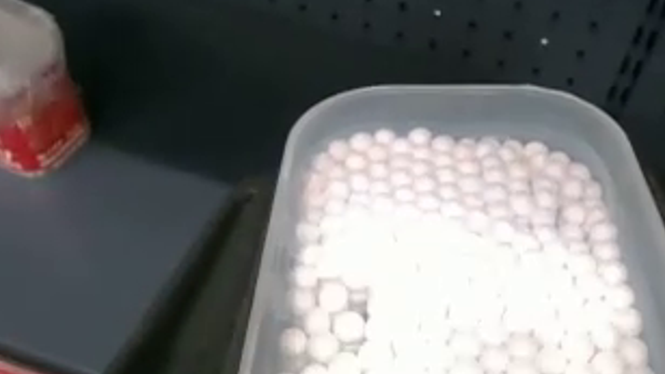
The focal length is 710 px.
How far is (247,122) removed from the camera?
468mm

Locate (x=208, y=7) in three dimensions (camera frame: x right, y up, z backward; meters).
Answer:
(-0.091, 0.133, -0.546)

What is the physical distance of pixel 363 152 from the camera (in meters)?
0.11

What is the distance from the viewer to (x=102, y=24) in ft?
1.74

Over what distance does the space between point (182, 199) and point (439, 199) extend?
337 mm

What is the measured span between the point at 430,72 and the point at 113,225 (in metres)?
0.24

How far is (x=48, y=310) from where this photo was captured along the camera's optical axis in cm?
37.9

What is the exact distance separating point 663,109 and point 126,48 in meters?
0.38

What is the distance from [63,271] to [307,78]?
0.20 m

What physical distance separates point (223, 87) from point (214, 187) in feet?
0.29

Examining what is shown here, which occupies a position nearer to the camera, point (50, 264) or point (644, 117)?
point (50, 264)

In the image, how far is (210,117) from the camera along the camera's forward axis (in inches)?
18.49

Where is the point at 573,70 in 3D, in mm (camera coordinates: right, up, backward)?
(171, 82, -488)

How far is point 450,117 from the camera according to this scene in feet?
0.38

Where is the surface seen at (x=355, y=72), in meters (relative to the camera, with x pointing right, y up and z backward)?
(0.018, 0.080, -0.504)

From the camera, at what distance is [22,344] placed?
36.6 centimetres

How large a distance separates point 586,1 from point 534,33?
4.2 cm

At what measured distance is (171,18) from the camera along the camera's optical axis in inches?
21.05

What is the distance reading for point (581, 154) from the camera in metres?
0.11
